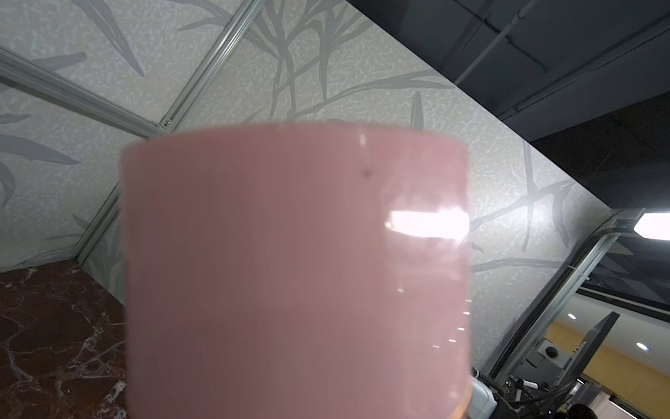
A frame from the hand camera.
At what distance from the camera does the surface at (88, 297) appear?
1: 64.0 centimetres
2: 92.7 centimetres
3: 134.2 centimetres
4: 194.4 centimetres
1

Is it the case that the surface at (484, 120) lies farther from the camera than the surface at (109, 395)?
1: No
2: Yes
2

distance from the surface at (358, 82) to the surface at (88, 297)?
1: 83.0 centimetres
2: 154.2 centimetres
1

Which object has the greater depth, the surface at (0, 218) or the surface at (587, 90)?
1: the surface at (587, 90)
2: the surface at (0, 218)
1

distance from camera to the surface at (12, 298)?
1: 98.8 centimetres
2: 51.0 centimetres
2

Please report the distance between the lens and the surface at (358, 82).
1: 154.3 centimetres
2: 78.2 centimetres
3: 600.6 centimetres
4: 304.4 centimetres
2

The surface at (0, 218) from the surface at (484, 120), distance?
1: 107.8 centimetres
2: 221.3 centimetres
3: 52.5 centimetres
1

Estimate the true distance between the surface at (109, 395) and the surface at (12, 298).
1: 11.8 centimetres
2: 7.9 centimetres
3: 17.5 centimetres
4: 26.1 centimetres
4

